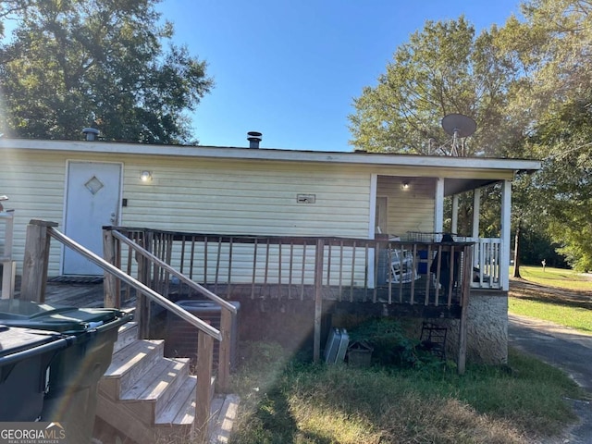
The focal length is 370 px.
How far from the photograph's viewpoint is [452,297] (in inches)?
209

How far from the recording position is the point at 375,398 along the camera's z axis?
3670mm

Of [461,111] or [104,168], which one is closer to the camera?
[104,168]

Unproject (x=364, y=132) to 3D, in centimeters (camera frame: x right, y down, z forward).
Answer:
(364, -472, 1962)

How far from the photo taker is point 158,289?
4.45 metres

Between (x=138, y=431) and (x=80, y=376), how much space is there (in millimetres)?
771

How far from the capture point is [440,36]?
17.9m

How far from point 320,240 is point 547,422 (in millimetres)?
3050

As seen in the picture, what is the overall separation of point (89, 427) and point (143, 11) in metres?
19.6

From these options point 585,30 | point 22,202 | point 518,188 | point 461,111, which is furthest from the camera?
point 461,111

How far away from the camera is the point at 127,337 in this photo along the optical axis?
3.27 meters

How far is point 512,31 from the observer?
13.6 meters

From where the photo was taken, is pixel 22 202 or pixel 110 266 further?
pixel 22 202

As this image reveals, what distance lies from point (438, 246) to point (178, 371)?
3.62m

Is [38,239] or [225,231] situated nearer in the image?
[38,239]

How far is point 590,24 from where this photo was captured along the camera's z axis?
34.3ft

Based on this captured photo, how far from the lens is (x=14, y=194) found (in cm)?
633

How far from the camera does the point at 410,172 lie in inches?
253

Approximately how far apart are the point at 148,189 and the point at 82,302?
256 centimetres

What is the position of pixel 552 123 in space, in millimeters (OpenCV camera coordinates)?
(8412, -3228, 12172)

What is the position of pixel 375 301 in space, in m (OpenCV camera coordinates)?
(1.08, 1.08, 5.08)

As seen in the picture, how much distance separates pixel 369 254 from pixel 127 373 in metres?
4.59

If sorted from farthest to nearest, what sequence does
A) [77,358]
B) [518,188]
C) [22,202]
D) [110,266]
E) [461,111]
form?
[461,111] > [518,188] > [22,202] > [110,266] > [77,358]
